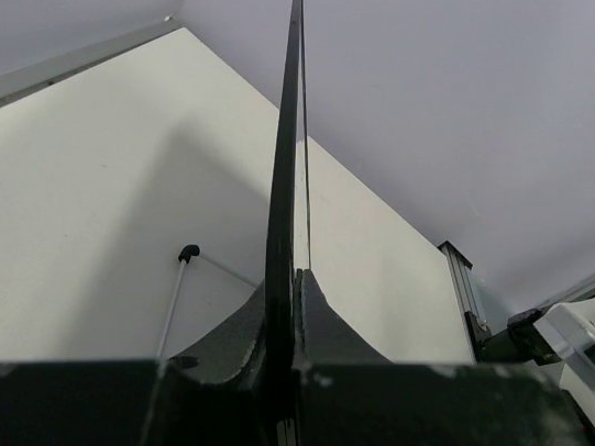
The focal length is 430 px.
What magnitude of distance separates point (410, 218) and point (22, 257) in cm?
78.3

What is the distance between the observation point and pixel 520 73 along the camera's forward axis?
2.470 ft

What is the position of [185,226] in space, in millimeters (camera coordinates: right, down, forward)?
(-113, 4, 438)

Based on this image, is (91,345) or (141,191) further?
(141,191)

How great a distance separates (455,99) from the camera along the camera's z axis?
80.2 cm

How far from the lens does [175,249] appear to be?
409 mm

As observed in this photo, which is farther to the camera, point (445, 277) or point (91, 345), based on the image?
point (445, 277)

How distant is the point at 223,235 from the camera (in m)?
0.470

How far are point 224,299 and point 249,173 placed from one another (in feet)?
0.744

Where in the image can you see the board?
(286, 125)

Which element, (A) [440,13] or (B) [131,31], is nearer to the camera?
(B) [131,31]

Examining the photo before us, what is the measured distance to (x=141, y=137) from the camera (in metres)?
0.479

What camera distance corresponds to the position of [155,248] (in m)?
0.393

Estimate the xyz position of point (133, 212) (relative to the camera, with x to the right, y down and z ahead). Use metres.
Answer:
(-0.151, -0.010, 0.402)

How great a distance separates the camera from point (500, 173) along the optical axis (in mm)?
860

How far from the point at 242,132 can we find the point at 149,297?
35.5cm

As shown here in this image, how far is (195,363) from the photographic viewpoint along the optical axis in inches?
2.82

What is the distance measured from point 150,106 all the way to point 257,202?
0.575 feet
